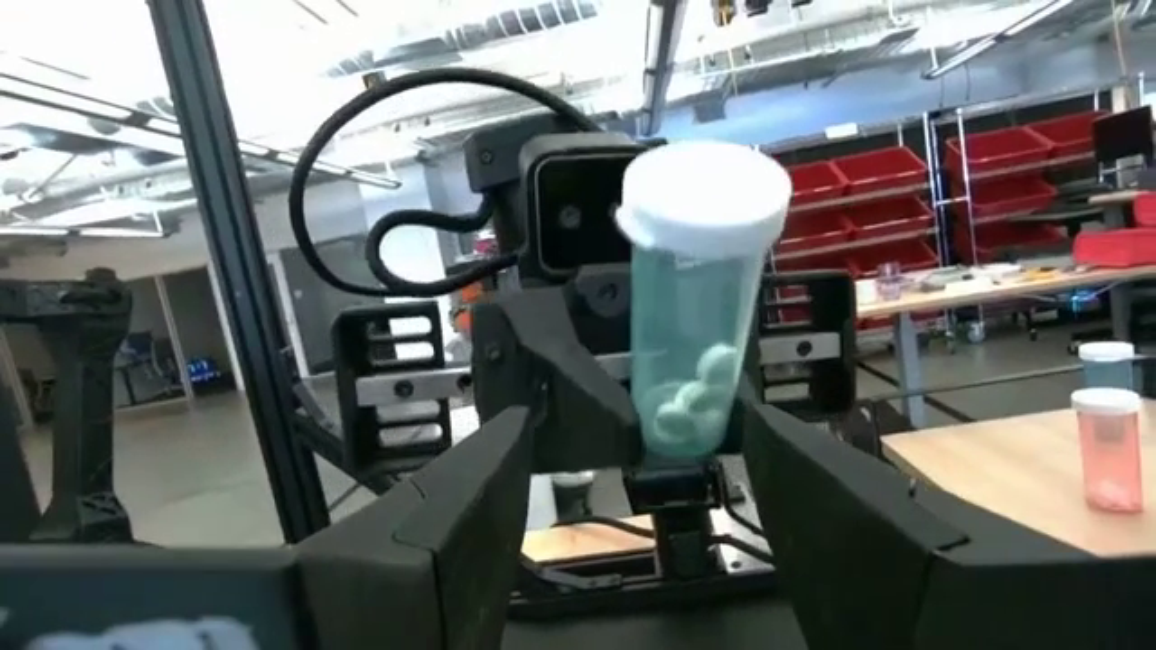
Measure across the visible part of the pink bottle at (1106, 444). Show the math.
Physical size: about 6.4 cm
Edge pixels: (1106, 388), (1108, 509)
Size in pixels = sqrt((1108 - 1106)^2 + (509 - 388)^2) = 121 px
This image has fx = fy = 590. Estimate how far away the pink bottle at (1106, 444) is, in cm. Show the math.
Distance from the camera = focal length * physical size / size in pixels = 590 * 6.4 / 121 = 31.2 cm
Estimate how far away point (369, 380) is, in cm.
19.5
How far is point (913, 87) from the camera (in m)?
4.34
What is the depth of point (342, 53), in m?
3.72
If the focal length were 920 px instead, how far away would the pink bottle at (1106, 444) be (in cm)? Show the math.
Distance from the camera = focal length * physical size / size in pixels = 920 * 6.4 / 121 = 48.7 cm
